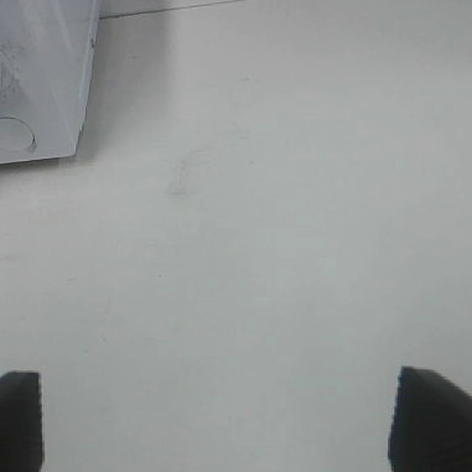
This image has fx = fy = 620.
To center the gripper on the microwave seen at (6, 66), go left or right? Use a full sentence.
Compared with the jaws, the microwave seen at (6, 66) is off to the left.
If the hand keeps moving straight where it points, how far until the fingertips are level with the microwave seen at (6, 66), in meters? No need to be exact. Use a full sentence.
The forward distance from the fingertips along the gripper's pointing direction to the microwave seen at (6, 66) is 0.37 meters.
